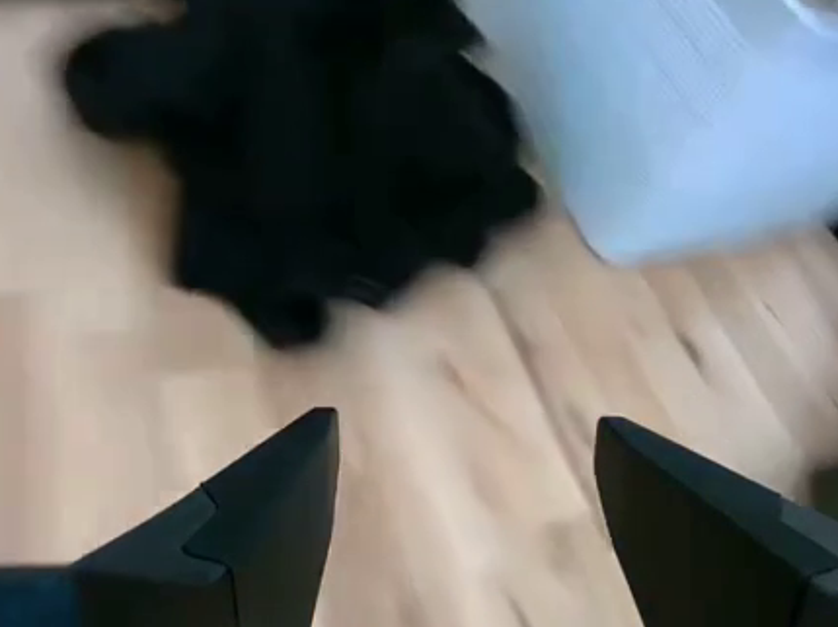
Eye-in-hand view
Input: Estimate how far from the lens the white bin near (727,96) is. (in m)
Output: 0.337 m
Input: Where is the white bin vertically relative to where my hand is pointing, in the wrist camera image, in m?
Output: 0.056 m up
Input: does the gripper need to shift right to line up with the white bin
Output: Yes
